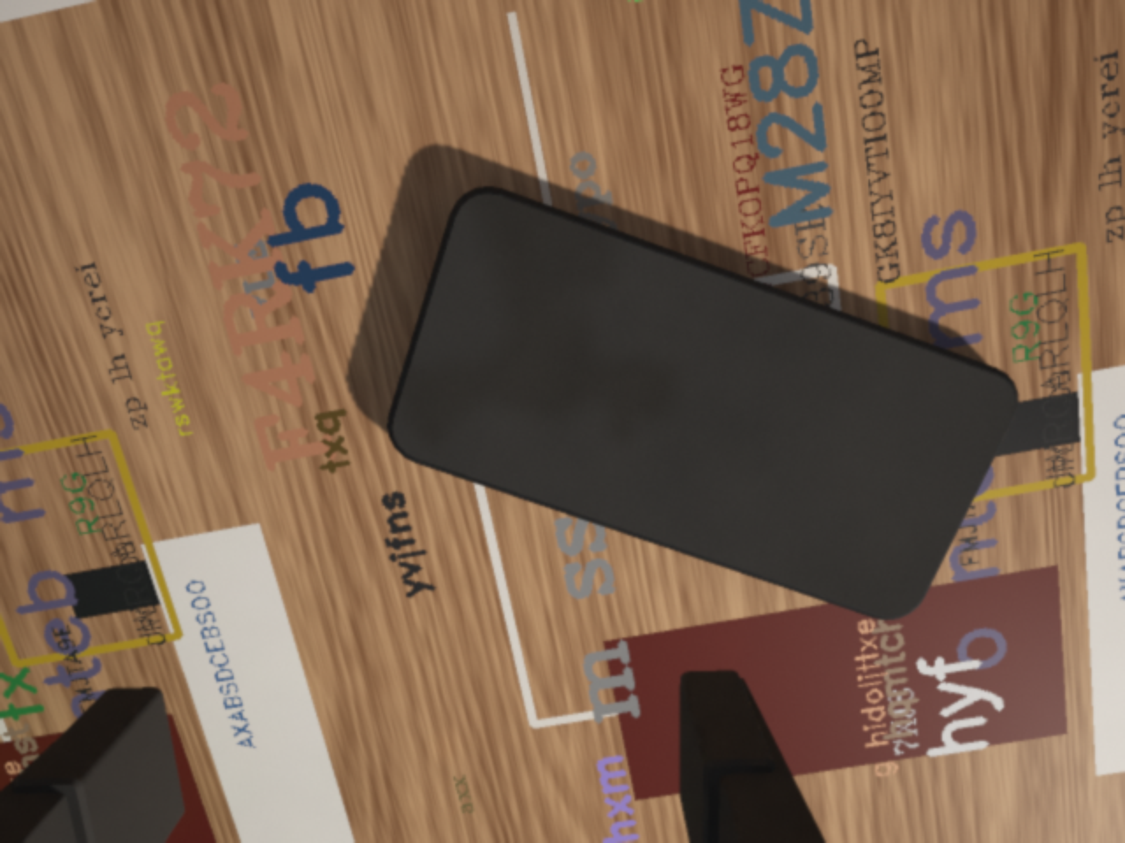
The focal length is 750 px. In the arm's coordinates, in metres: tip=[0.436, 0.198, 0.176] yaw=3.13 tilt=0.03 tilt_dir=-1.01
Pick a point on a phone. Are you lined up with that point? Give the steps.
Phone: pixel (693, 406)
Going straight down, the gripper lands at: (503, 492)
Error right in the image ≈ 0.052 m
Error up in the image ≈ 0.025 m
Image right, in the arm's axes = (cos(yaw), sin(yaw)) = (cos(3.13), sin(3.13)) = (-1.000, 0.012)
Image up, in the arm's axes = (-sin(yaw), cos(yaw)) = (-0.012, -1.000)
Move = error right * image right + error up * image up = 0.052 * (-1.000, 0.012) + 0.025 * (-0.012, -1.000) = (-0.052, -0.024) m
New position = tip + move = (0.436, 0.198) + (-0.052, -0.024) = (0.384, 0.174) m
Length of the move = sqrt((-0.052)^2 + (-0.024)^2) = 0.057 m
Lined up (within 0.02 m)? 0.057 >= 0.02, so no
